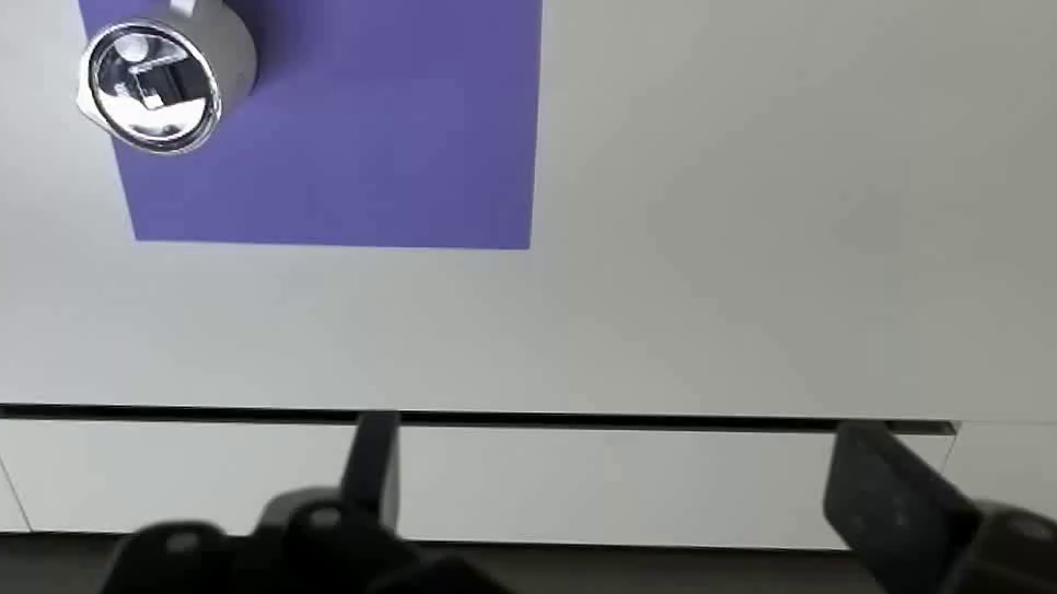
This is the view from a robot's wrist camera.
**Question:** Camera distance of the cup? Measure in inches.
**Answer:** 20.9 in

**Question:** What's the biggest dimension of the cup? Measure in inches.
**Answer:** 4.7 in

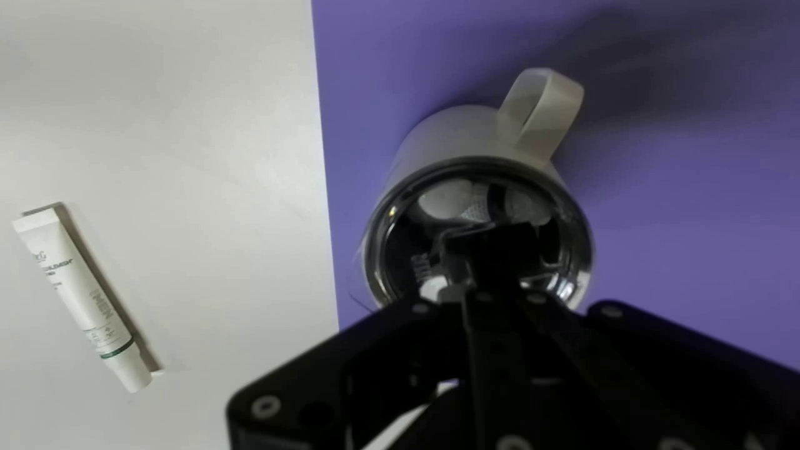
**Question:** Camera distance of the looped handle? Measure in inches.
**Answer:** 6.3 in

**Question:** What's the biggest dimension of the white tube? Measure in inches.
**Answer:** 5.5 in

